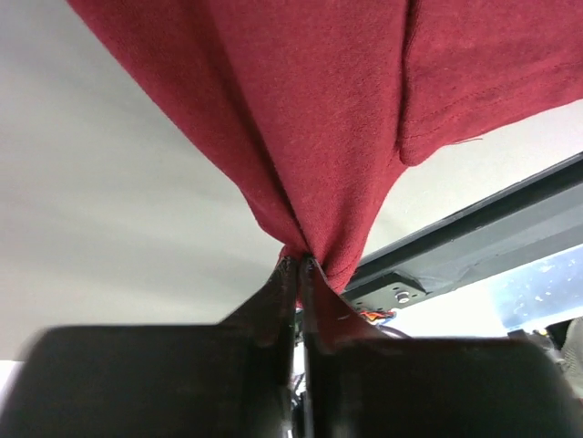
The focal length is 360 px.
From the camera's point of view, is the dark maroon cloth t-shirt at x=319, y=109 or pixel x=473, y=140 farther away?
=> pixel x=473, y=140
depth of pixel x=241, y=133
Report lengths in centimeters.
=> 13.9 cm
For this image, determine the depth of pixel x=226, y=235. Report lengths in centimeters.
=> 22.1 cm
Pixel x=33, y=29 further away than pixel x=86, y=267? True or false?
=> false
Quick check: how far is pixel x=192, y=27 from the dark maroon cloth t-shirt at x=319, y=109? Report lengths in centimeters.
=> 5.0 cm
